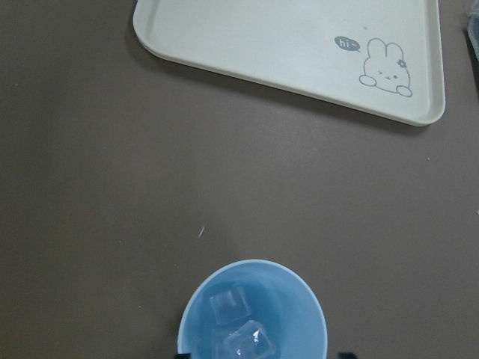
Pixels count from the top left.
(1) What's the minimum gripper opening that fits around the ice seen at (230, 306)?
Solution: Approximately 24 mm
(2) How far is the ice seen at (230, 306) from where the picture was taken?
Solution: Approximately 244 mm
